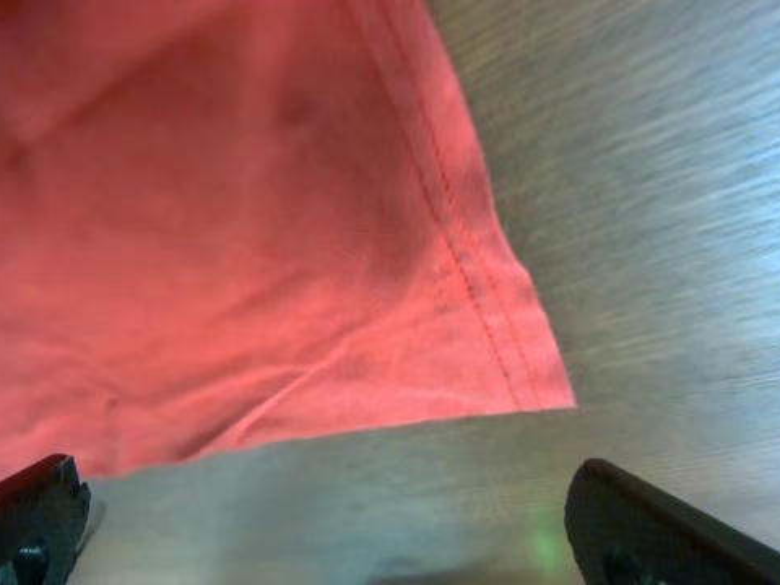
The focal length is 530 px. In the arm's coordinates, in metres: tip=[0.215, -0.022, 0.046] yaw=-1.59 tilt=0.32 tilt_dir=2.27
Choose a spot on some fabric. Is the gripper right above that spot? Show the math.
Fabric: at (161, 259)
Spot straight below the gripper: (381, 285)
Error right in the image ≈ -0.066 m
Error up in the image ≈ -0.002 m
Image right, in the arm's axes = (cos(yaw), sin(yaw)) = (cos(-1.59), sin(-1.59)) = (-0.019, -1.000)
Image up, in the arm's axes = (-sin(yaw), cos(yaw)) = (1.000, -0.019)
Move = error right × image right + error up × image up = -0.066 × (-0.019, -1.000) + (-0.002) × (1.000, -0.019) = (-0.001, 0.066) m
Goal = tip + move = (0.215, -0.022) + (-0.001, 0.066) = (0.214, 0.044) m
Distance to move = √((-0.001)² + 0.066²) = 0.066 m
Lined up (within 0.02 m)? 0.066 ≥ 0.02, so no
